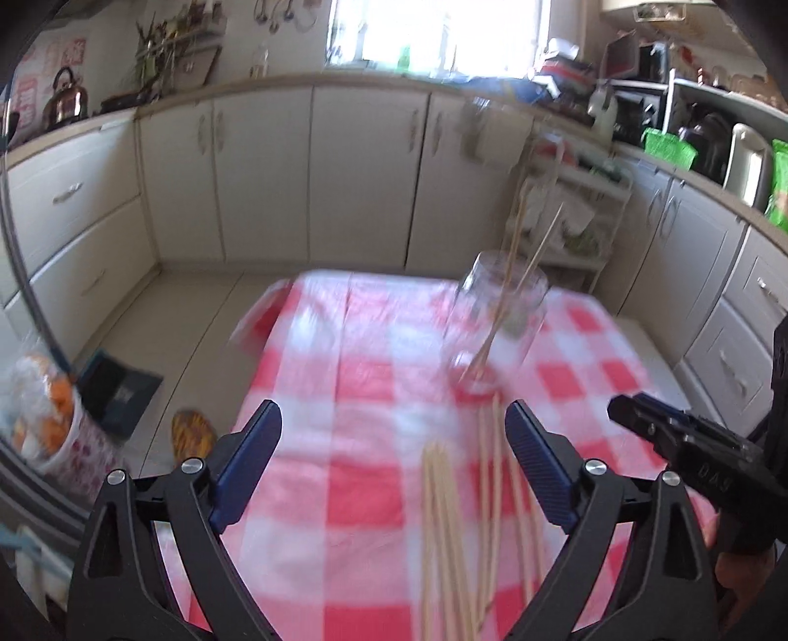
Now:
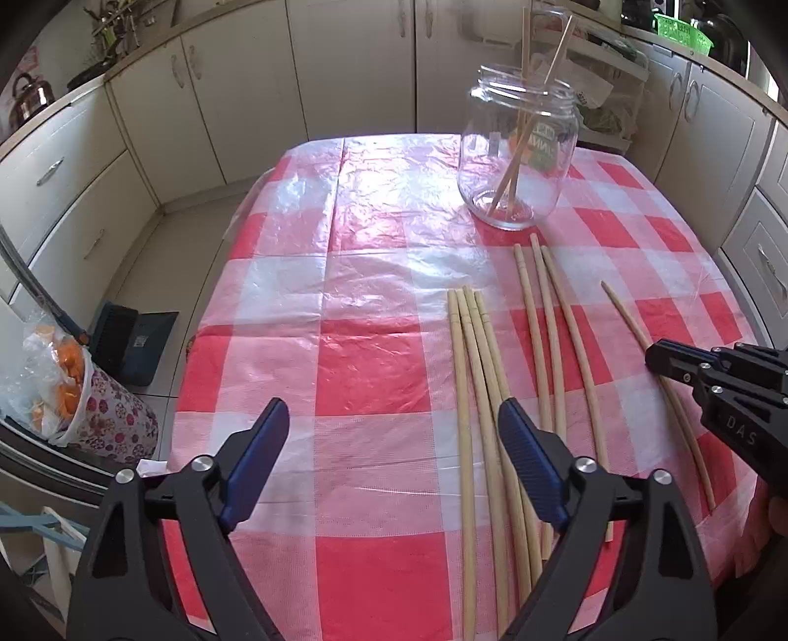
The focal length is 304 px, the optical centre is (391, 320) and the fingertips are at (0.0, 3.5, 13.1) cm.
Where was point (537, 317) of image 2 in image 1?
[487, 467]
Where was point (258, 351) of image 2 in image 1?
[280, 476]
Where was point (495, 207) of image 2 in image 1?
[468, 376]
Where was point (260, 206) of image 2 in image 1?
[278, 338]
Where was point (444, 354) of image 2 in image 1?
[416, 493]
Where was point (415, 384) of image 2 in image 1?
[394, 513]
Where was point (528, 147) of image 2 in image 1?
[503, 323]
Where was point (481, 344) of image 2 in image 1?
[444, 487]
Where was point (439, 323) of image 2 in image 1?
[415, 470]
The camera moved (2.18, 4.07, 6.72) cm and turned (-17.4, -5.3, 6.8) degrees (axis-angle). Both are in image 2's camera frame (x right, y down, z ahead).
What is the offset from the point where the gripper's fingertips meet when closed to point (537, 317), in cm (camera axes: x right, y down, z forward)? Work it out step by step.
Same point in image 1: (487, 467)
Lens distortion: too large to triangulate
Depth ≈ 16.8 cm
Right of the camera ≈ 8.7 cm
Down from the camera ≈ -0.2 cm
From the fingertips = (right, down, depth) - fingertips = (8.7, -0.2, 16.8) - (0.0, 3.5, 13.1) = (8.7, -3.7, 3.7) cm
Is that point where the fingertips would close? no
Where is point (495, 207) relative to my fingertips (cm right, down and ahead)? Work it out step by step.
Same point in image 1: (468, 376)
Lens distortion: too large to triangulate
Depth ≈ 20.2 cm
Right of the camera ≈ 7.6 cm
Down from the camera ≈ -8.3 cm
From the fingertips = (right, down, depth) - fingertips = (7.6, -8.3, 20.2) - (0.0, 3.5, 13.1) = (7.6, -11.8, 7.1) cm
Is that point where the fingertips would close? no
